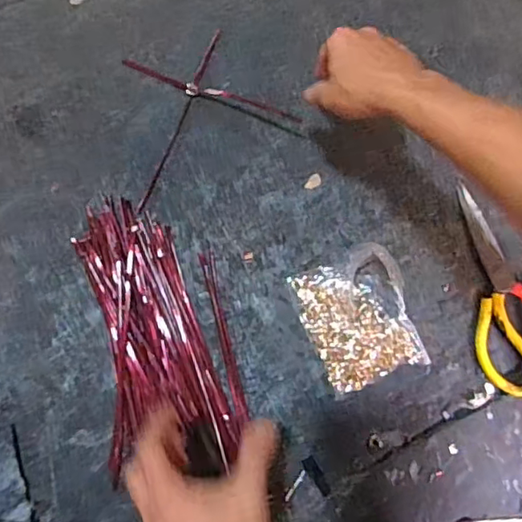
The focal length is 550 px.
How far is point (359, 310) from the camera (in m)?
0.585
